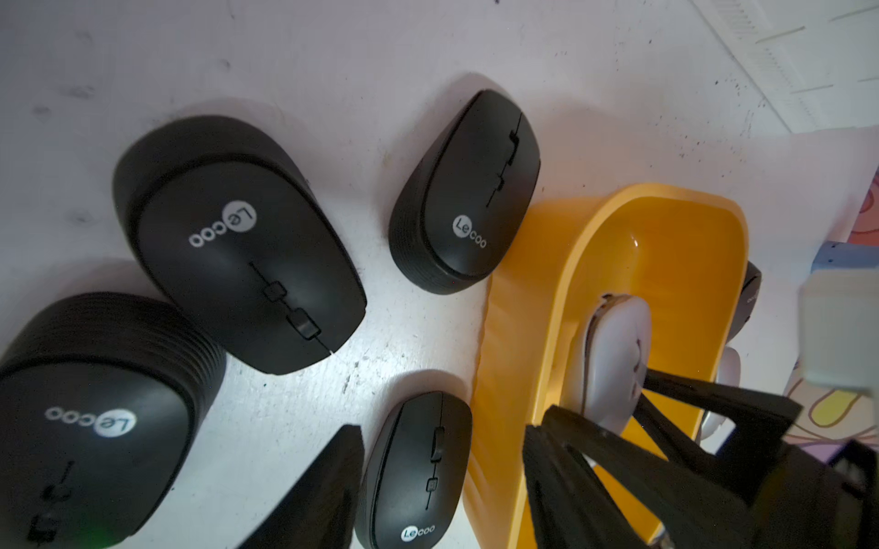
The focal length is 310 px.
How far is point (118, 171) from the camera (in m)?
0.097
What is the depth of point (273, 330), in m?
0.119
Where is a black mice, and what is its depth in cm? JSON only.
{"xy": [465, 197], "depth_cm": 13.9}
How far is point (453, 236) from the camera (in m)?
0.139
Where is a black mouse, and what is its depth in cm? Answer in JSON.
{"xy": [416, 467], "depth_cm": 16.5}
